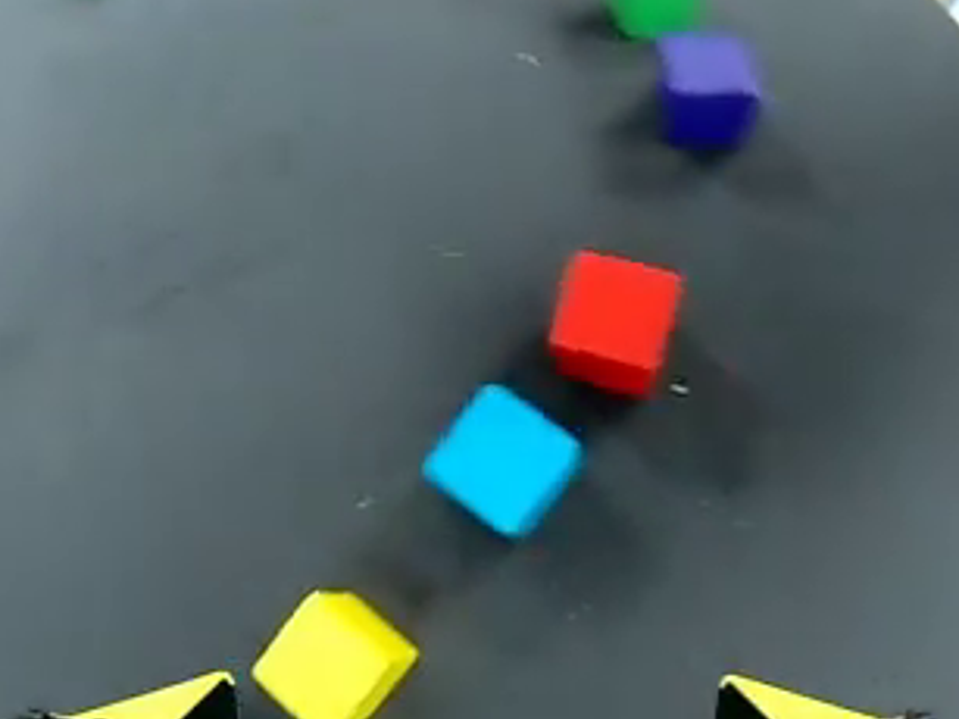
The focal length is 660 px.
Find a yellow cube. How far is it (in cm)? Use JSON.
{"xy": [335, 658], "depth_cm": 16.8}
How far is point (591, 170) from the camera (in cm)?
21.8
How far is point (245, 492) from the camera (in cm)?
21.5
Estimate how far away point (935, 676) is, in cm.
16.1
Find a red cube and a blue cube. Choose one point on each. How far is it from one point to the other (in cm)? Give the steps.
Red cube: at (613, 304), depth ≈ 17.4 cm
Blue cube: at (501, 461), depth ≈ 17.0 cm
Difference across the image ≈ 5.3 cm
Depth difference = 17.4 − 17.0 = 0.4 cm
Total distance = √(difference across the image² + depth difference²) = √(5.3² + 0.4²) = 5.3 cm
